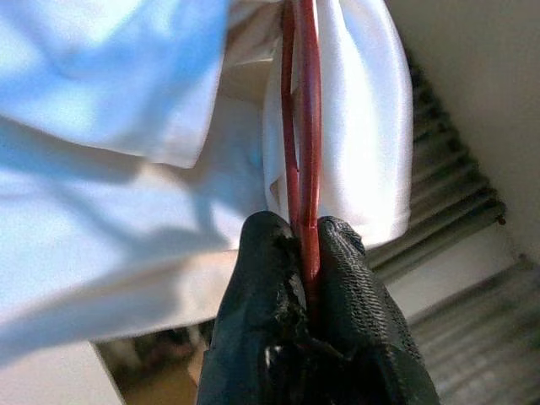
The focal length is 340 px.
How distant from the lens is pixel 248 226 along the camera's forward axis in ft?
0.263

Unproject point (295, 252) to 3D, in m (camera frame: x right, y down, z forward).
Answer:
(0.006, 0.012, 0.074)

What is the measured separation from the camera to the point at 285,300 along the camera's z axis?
0.213 ft

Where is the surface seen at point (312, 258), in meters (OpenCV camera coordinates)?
(0.010, 0.014, 0.078)

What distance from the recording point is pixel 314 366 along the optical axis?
0.058m

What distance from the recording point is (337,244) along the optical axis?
0.255 ft

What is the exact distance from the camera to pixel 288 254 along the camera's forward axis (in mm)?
73

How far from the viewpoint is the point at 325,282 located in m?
0.069

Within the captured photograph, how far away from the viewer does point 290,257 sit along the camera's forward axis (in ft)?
0.238

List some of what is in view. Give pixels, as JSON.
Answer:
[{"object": "shirt", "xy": [100, 169]}, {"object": "thin red hanger", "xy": [305, 126]}]

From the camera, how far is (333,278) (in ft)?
0.225
